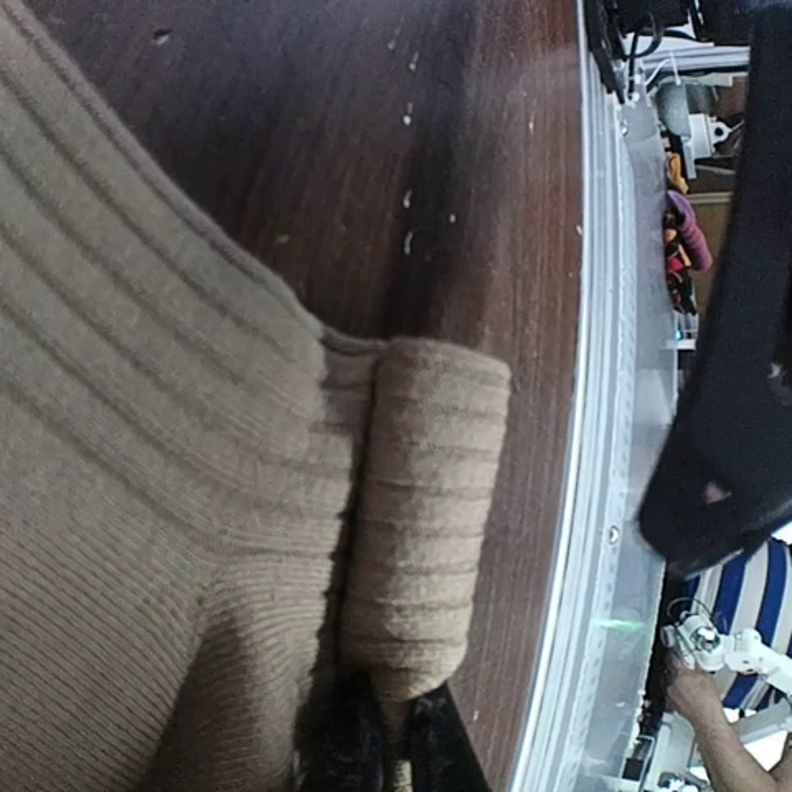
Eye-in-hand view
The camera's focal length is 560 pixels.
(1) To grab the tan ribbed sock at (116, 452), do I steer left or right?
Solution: Easy: left.
